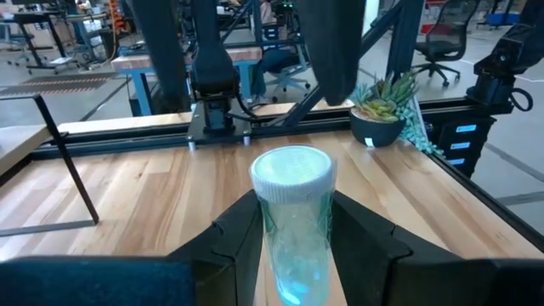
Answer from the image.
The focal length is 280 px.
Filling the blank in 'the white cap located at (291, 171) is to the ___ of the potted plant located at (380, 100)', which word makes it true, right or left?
left
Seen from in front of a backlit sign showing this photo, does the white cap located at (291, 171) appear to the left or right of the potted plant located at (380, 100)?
left
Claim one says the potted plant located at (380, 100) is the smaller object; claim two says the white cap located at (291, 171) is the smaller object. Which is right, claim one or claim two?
claim two
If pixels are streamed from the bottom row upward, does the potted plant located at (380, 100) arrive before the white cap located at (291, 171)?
no
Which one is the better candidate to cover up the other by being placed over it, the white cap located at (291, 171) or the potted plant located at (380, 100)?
the potted plant
